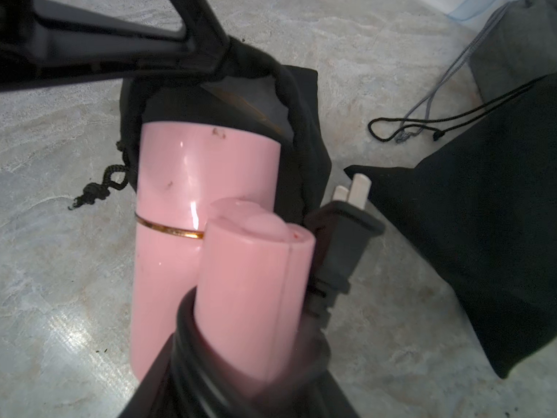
Along the camera's viewing axis, the pink hair dryer at pixel (203, 199) is 8 centimetres out.
Measured point to point, the spot at (13, 128) and the pink hair dryer at pixel (203, 199) are 31 centimetres apart.
The spot at (17, 303) appears at a camera distance of 19 centimetres.
Looking through the camera, the spot at (225, 194) is about 9 centimetres away.
Seen from the camera, the spot at (388, 314) lies at a depth of 27 centimetres.
The camera is separated from the spot at (13, 128) by 23 centimetres.
The camera's distance to the spot at (347, 320) comes out to 26 centimetres.
A string stretched from the spot at (347, 320) to the spot at (39, 203) would measure 33 centimetres.
